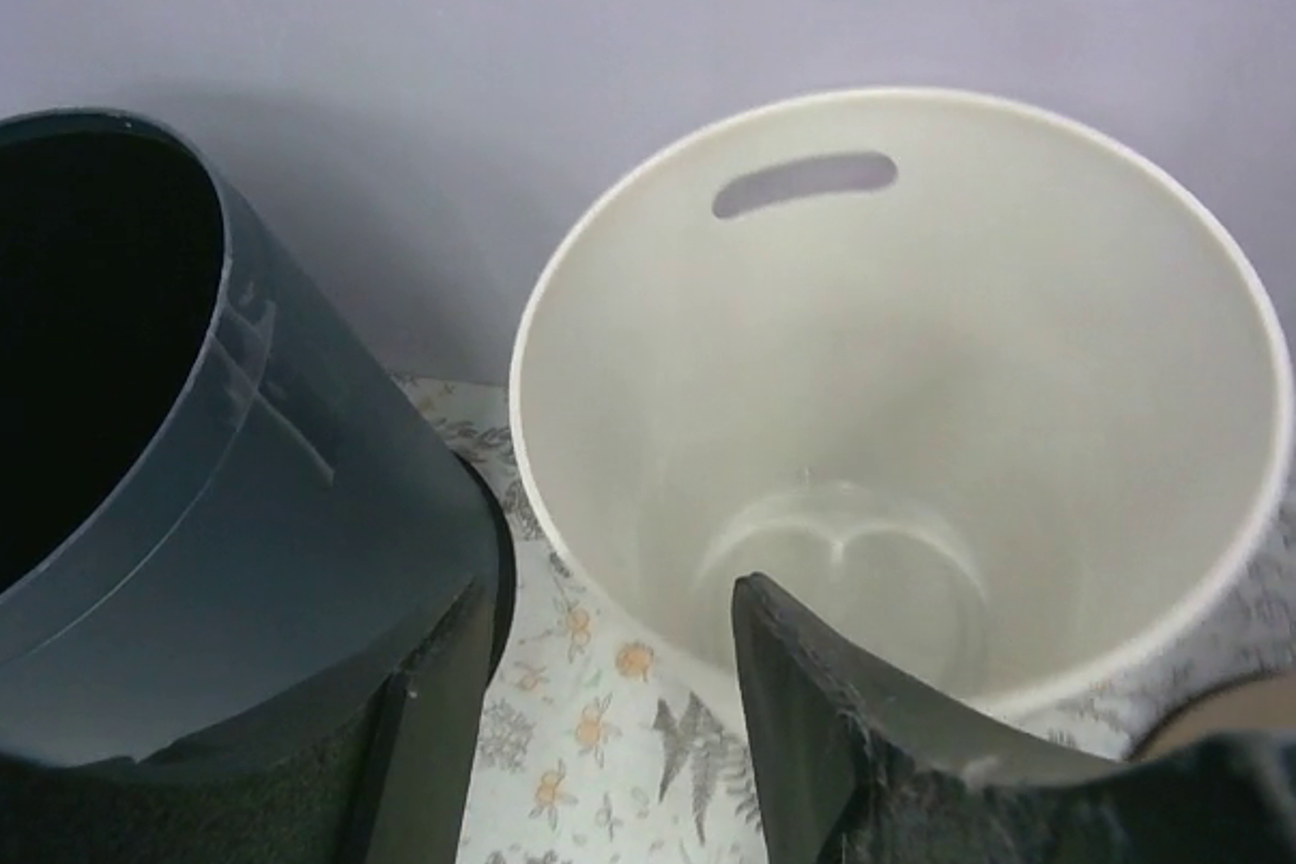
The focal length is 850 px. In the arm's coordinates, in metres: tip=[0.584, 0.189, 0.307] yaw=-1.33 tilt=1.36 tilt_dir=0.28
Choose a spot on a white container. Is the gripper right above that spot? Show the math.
White container: at (963, 392)
Going straight down, the gripper lands at: (737, 795)
Offset right in the picture ≈ 0.112 m
Offset up in the picture ≈ 0.141 m
Picture right, in the arm's axes = (cos(yaw), sin(yaw)) = (cos(-1.33), sin(-1.33)) = (0.238, -0.971)
Picture up, in the arm's axes = (-sin(yaw), cos(yaw)) = (0.971, 0.238)
Move = offset right × picture right + offset up × picture up = 0.112 × (0.238, -0.971) + 0.141 × (0.971, 0.238) = (0.164, -0.075) m
Goal = tip + move = (0.584, 0.189) + (0.164, -0.075) = (0.748, 0.114) m
Length of the move = √(0.164² + (-0.075)²) = 0.180 m
Lined up (within 0.02 m)? 0.180 ≥ 0.02, so no
